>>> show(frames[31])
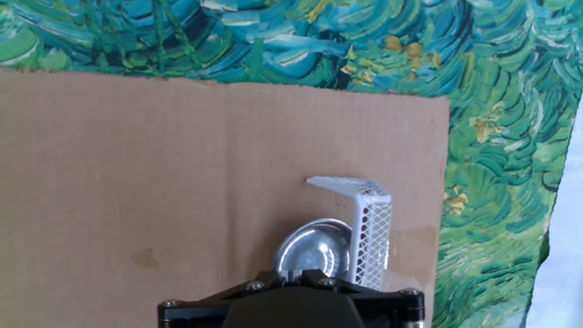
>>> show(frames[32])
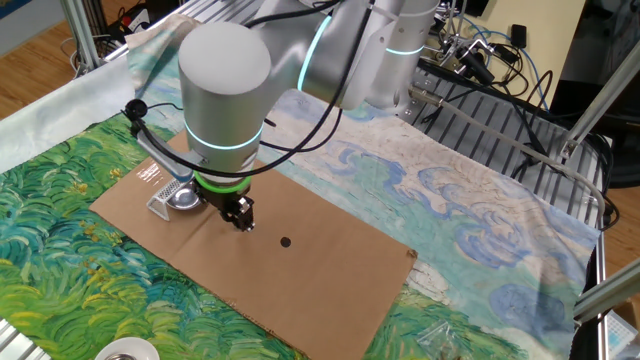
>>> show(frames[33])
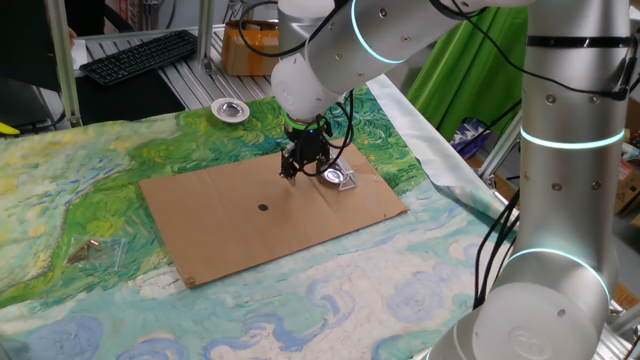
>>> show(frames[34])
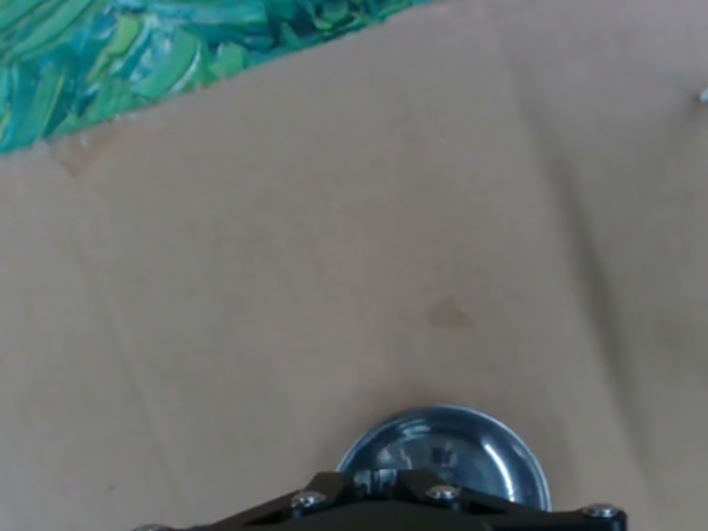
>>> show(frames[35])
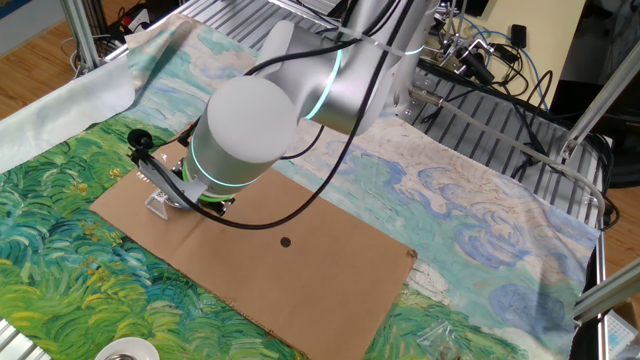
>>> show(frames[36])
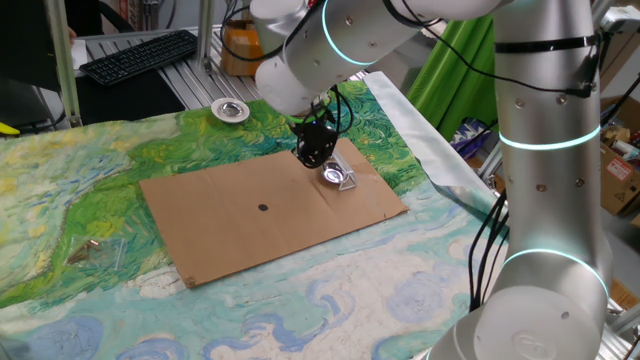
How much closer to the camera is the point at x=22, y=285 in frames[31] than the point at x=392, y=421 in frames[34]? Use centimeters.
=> 5.6 centimeters
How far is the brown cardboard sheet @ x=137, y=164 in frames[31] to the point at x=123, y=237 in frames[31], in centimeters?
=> 4.3 centimeters
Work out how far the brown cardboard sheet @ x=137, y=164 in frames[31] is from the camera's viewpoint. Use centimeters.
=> 23.7 centimeters
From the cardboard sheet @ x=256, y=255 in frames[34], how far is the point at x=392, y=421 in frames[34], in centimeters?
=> 7.6 centimeters
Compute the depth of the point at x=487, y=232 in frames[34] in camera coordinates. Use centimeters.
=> 27.5 centimeters
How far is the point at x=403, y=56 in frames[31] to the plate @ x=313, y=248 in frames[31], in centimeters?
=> 16.1 centimeters
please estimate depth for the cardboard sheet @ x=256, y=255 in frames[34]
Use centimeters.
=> 27.6 centimeters
